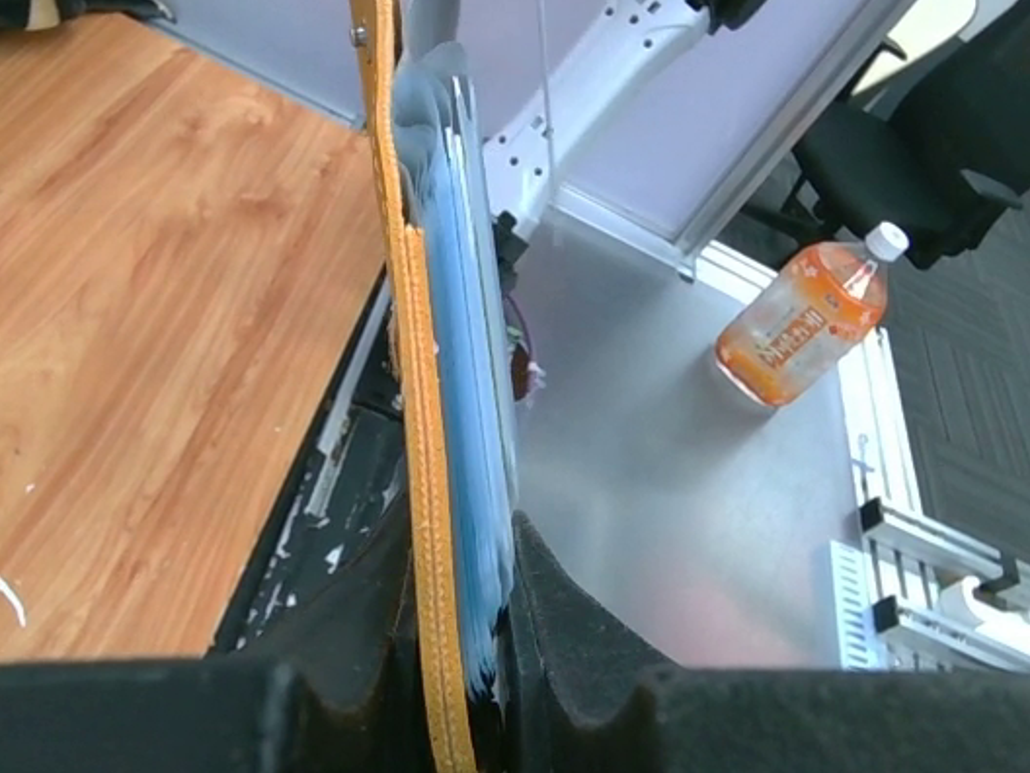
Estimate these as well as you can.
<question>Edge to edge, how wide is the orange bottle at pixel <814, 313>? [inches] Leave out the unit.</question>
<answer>3.7</answer>
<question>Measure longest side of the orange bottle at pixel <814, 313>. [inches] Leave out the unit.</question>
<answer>7.9</answer>
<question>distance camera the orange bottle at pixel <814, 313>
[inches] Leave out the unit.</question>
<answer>29.7</answer>
